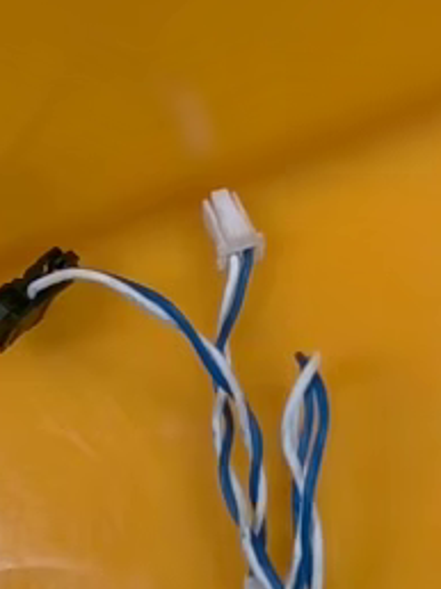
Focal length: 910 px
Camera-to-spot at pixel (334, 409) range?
The spot at pixel (334, 409) sits about 0.113 metres away.
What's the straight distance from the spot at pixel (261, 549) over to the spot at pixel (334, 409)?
0.020 metres
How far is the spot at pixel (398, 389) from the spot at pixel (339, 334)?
approx 0.010 metres
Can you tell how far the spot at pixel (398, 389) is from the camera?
I'd say 0.112 metres.
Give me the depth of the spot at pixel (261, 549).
It's roughly 0.108 metres from the lens.
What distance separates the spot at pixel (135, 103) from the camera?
Roughly 0.105 metres.
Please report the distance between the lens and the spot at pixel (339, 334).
It's about 0.115 metres away.
